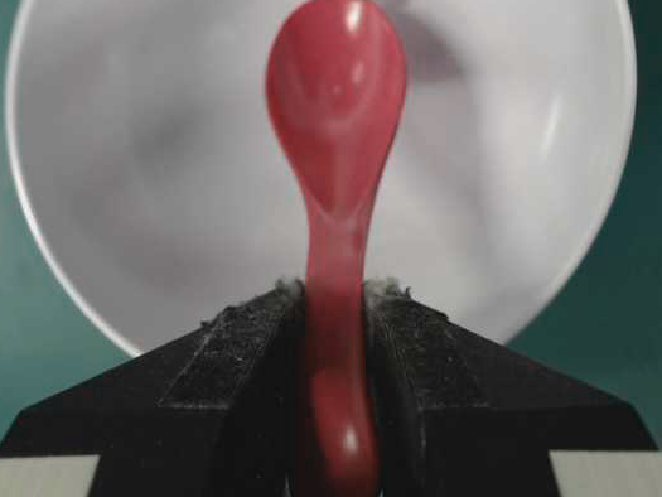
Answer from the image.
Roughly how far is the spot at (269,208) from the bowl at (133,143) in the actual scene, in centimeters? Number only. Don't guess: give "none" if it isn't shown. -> 4.5
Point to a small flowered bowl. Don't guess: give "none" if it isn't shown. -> none
